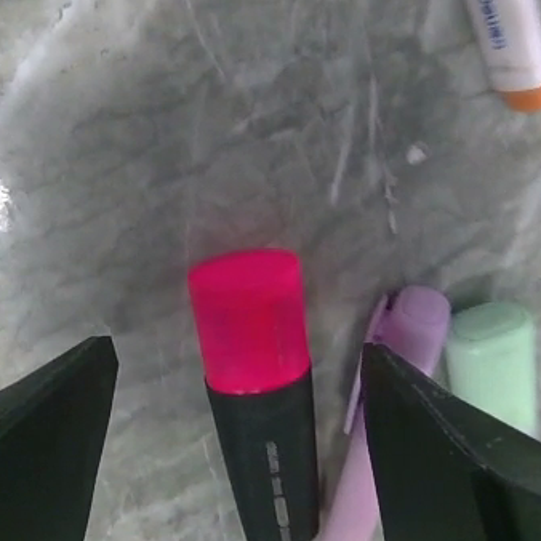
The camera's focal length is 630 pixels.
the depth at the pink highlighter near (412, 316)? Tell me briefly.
I'd estimate 15.4 centimetres.
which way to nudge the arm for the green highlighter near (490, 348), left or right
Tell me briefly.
Right!
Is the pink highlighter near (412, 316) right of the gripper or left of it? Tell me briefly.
The answer is right.
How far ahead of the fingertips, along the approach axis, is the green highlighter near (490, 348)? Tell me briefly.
The green highlighter near (490, 348): 0.8 centimetres.
